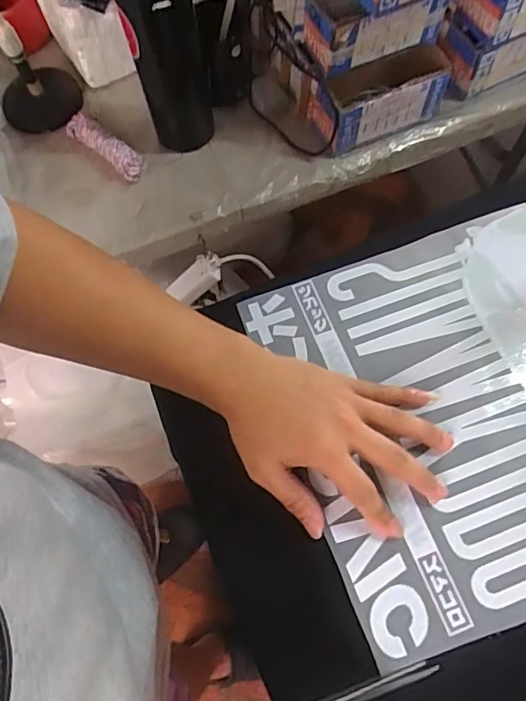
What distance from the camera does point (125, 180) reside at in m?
0.686

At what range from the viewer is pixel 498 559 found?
36.9 centimetres

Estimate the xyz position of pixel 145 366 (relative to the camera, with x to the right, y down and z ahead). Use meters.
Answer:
(-0.083, 0.011, 0.365)

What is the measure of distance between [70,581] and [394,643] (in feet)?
0.709

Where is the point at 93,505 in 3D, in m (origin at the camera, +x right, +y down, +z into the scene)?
(-0.146, 0.133, 0.447)

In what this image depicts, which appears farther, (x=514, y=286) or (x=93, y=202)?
(x=93, y=202)

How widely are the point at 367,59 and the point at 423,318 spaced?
366 millimetres

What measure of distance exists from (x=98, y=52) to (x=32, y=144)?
155mm

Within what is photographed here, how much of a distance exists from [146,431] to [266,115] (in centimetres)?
48.3

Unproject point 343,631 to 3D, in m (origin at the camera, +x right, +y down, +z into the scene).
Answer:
(0.082, 0.283, 0.522)

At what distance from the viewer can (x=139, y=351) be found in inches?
14.01

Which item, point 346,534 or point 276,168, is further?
point 276,168

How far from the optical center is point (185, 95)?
71.7 cm

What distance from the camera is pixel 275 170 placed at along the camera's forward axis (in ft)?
2.223

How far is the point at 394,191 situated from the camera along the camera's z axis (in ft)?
2.456

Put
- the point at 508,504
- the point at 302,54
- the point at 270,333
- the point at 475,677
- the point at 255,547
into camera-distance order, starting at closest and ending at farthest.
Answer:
the point at 475,677, the point at 508,504, the point at 270,333, the point at 255,547, the point at 302,54

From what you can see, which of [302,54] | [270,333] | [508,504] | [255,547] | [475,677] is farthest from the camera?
[302,54]

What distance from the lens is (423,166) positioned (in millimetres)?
726

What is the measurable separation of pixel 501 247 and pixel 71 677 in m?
0.460

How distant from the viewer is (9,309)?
12.82 inches

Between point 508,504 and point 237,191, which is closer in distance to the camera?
point 508,504

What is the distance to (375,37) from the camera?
59.3cm

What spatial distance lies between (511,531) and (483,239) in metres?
0.252
